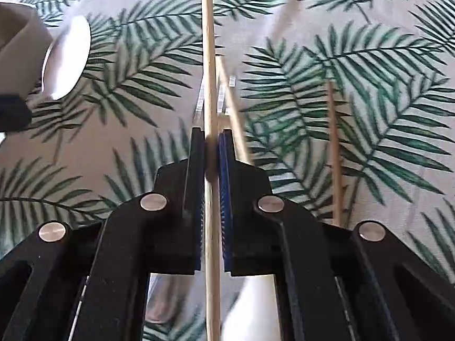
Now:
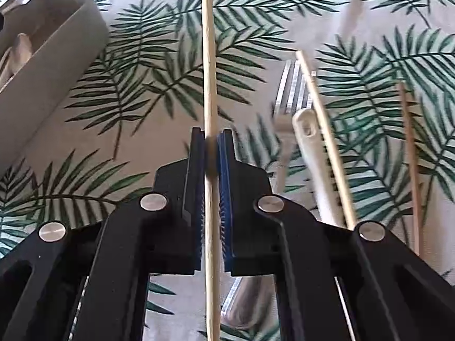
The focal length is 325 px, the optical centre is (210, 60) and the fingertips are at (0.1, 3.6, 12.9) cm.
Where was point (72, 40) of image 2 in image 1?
[18, 57]
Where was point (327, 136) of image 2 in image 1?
[241, 140]
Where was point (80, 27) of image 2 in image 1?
[25, 44]
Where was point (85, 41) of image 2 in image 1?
[30, 58]
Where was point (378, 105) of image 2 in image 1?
[303, 106]
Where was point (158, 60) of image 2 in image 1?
[97, 71]
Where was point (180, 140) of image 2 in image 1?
[110, 146]
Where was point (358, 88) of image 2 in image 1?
[283, 90]
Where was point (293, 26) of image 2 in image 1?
[224, 31]
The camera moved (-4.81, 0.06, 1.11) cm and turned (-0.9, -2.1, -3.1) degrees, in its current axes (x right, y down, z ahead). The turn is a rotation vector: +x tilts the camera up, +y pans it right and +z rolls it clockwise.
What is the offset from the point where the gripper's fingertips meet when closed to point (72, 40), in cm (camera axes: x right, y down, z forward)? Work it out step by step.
In image 1: (18, 57)
Lens distortion: too large to triangulate
Depth by eye ≈ 25.4 cm
Right of the camera ≈ -11.6 cm
Down from the camera ≈ -1.7 cm
Offset = (right, down, depth) - fingertips = (-11.6, -1.7, 25.4) - (0.1, 3.6, 12.9) = (-11.7, -5.3, 12.5) cm
Would closing now pinch that exact spot? no
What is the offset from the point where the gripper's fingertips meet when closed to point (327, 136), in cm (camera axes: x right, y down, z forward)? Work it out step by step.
In image 1: (241, 140)
Lens distortion: too large to triangulate
Depth by eye ≈ 18.2 cm
Right of the camera ≈ 7.0 cm
Down from the camera ≈ 4.6 cm
Offset = (right, down, depth) - fingertips = (7.0, 4.6, 18.2) - (0.1, 3.6, 12.9) = (6.9, 1.0, 5.3) cm
Would closing now pinch that exact spot? no
